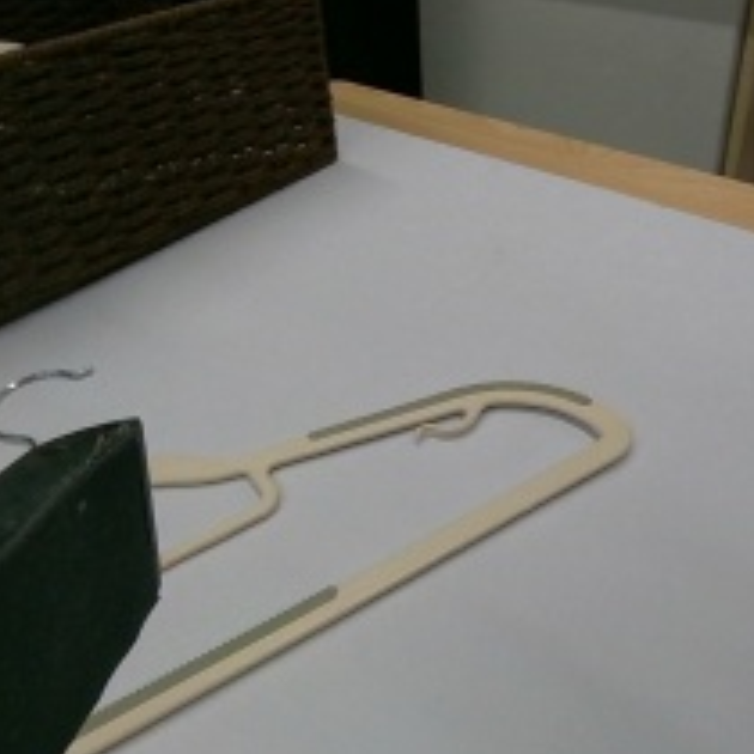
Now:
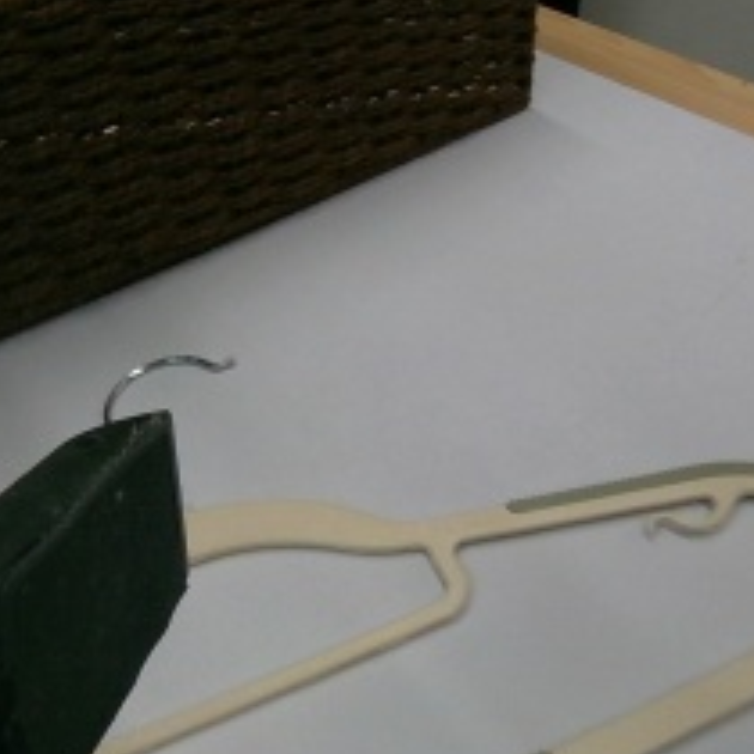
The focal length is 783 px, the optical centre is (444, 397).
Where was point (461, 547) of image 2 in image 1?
[274, 469]
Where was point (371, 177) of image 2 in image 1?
[205, 225]
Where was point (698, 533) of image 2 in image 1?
[453, 435]
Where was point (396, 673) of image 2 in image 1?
[222, 557]
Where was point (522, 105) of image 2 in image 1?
[331, 158]
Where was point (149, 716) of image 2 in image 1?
hidden
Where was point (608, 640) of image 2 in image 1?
[383, 512]
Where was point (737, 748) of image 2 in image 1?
[473, 563]
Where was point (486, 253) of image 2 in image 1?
[299, 269]
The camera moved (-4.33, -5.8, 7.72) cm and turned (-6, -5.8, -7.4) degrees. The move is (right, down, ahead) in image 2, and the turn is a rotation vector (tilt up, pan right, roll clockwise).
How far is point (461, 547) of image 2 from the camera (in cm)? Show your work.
Match in image 1: (274, 469)
Lens distortion: small
With the camera's turn undone = (274, 469) rotated by (6, 5.8, 7.4) degrees = (353, 369)
Shift in y = 369 - 547 = -178 px
Pixels from centre = 369 - 397 = -28 px
Depth = (focal length · move down - pixels from centre · move ahead) / shift = (783 · (-5.8) - (-28) · 7.72) / (-178) = (-4541.4 - (-216.16)) / (-178) = -4325.24 / (-178) = 24.3 cm
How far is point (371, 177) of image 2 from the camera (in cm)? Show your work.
Match in image 1: (205, 225)
Lens distortion: small
With the camera's turn undone = (205, 225) rotated by (6, 5.8, 7.4) degrees = (313, 117)
Shift in y = 117 - 177 = -60 px
Pixels from centre = 117 - 397 = -280 px
Depth = (focal length · move down - pixels from centre · move ahead) / shift = (783 · (-5.8) - (-280) · 7.72) / (-60) = (-4541.4 - (-2161.6)) / (-60) = -2379.8 / (-60) = 39.7 cm
